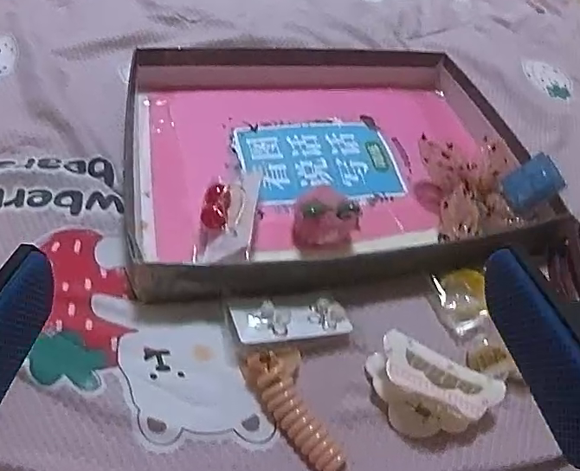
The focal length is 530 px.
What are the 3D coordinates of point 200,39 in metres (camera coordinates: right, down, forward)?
(-0.087, -0.188, 0.486)

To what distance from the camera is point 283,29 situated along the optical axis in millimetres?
523

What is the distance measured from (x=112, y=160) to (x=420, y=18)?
43.0 centimetres

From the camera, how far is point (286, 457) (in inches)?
10.02

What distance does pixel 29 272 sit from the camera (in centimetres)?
9.8

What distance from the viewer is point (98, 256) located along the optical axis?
1.056ft

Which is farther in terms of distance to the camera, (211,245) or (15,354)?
(211,245)

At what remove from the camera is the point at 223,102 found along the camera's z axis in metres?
0.444

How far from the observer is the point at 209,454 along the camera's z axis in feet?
0.813

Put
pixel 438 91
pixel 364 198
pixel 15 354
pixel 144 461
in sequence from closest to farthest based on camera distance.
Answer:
pixel 15 354 < pixel 144 461 < pixel 364 198 < pixel 438 91

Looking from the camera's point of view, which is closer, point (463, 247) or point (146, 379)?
point (146, 379)

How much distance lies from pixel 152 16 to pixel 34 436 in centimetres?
42.7

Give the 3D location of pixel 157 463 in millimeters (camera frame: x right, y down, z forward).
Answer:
(-61, 114, 238)

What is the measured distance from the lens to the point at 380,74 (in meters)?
0.491

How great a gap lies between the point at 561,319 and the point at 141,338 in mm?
240

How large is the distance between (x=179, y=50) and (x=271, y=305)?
0.810 feet

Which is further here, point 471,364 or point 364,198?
point 364,198

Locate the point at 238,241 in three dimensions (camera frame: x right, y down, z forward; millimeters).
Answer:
(-30, 4, 315)

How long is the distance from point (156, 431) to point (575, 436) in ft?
0.702

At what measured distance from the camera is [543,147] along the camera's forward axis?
0.459 meters

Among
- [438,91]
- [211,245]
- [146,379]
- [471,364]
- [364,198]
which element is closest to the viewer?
[146,379]

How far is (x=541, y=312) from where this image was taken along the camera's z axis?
9.2 cm

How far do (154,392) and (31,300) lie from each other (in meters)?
0.178
